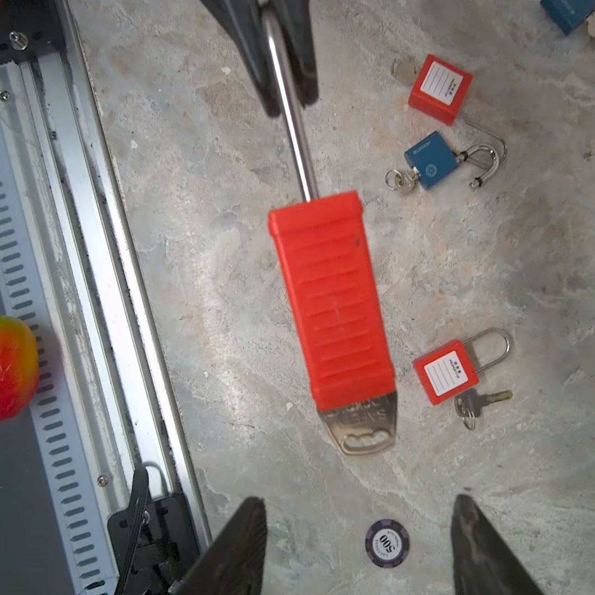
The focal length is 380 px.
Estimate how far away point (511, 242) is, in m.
0.353
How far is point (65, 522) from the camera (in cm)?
35.2
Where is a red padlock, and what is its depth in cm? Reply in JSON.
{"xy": [332, 301], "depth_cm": 8.4}
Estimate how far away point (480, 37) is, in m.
0.359
